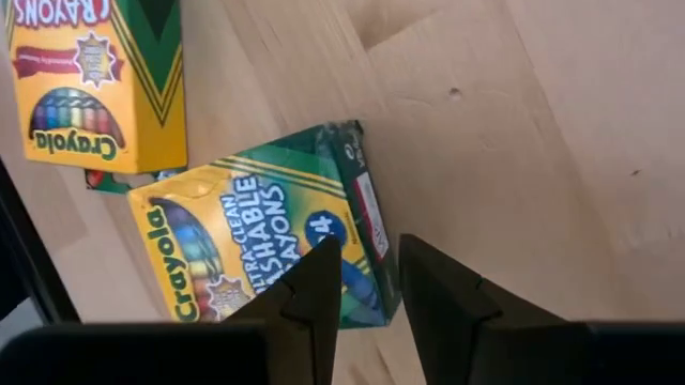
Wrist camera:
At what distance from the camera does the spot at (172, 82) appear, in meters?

0.150

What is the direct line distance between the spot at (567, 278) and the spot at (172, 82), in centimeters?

17.1

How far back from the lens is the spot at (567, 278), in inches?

4.6

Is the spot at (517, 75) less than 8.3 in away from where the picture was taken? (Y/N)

Y

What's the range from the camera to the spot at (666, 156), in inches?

4.0

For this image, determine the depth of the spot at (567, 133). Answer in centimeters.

11.0

